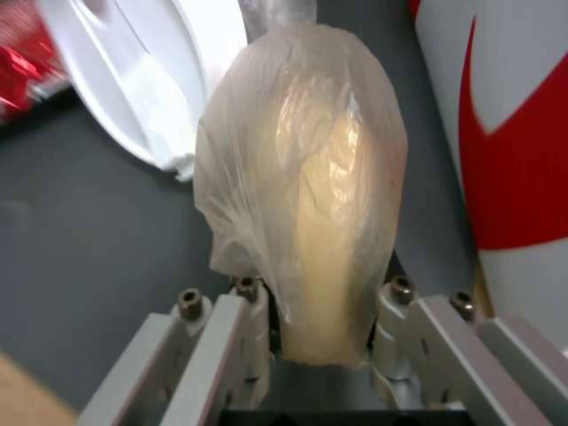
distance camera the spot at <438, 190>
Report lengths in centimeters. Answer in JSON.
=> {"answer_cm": 17.0}
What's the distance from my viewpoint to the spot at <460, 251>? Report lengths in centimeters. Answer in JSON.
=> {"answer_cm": 15.1}
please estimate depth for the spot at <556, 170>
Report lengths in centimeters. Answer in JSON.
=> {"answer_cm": 10.3}
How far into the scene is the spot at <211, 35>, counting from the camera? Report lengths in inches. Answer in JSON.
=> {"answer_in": 3.9}
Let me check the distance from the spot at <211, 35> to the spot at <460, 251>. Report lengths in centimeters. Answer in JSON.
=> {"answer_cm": 14.4}
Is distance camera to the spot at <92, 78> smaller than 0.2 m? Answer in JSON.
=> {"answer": true}
